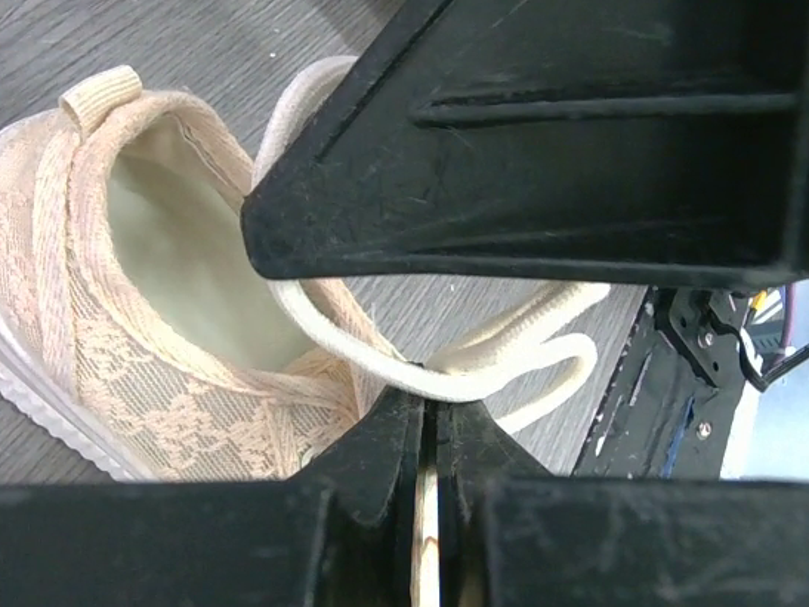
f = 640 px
[request] Is the shoe at pixel (x=105, y=310) to the gripper's left or to its right?
[reply] left
